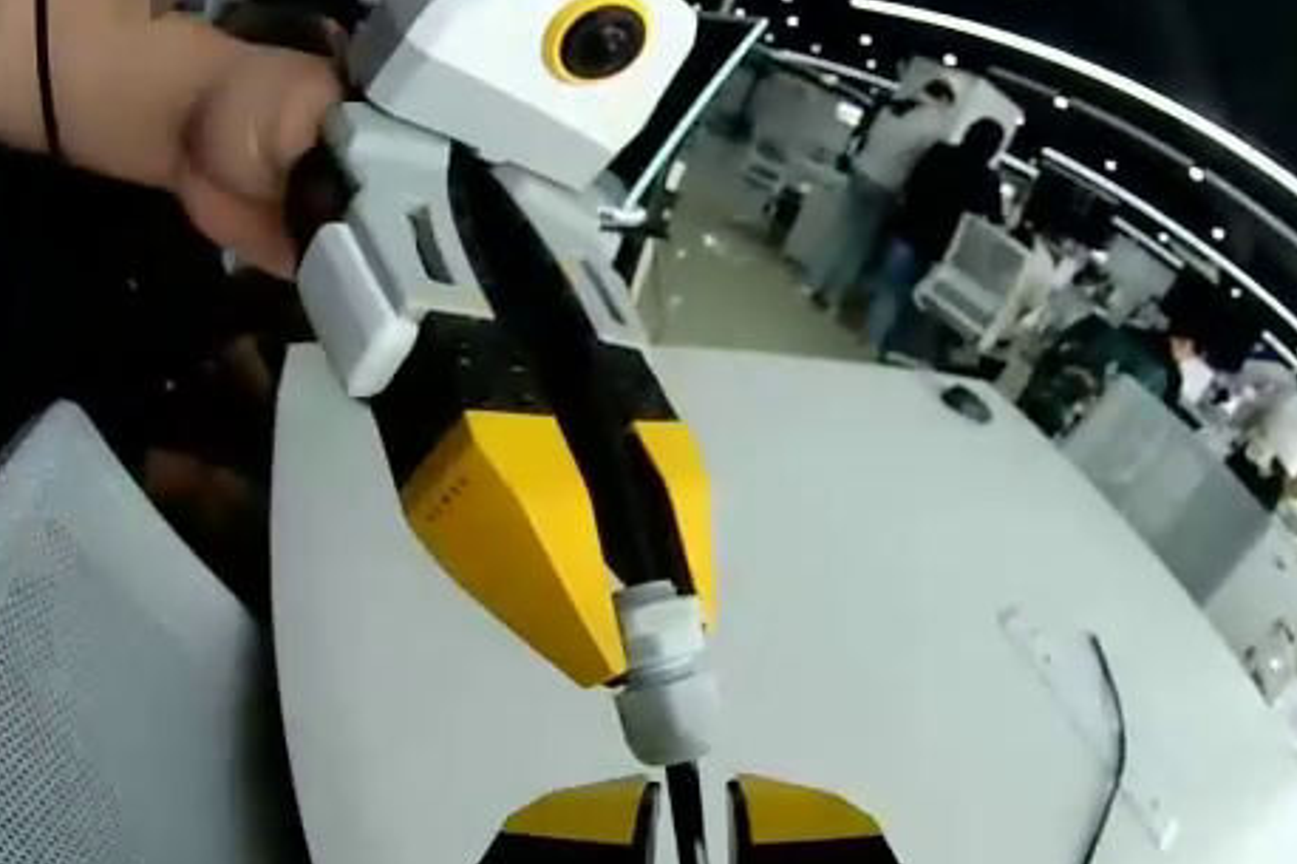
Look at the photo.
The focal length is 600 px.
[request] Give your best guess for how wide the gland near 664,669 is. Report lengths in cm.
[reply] 1.6 centimeters, roughly.
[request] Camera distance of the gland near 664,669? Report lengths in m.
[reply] Somewhere near 0.100 meters.
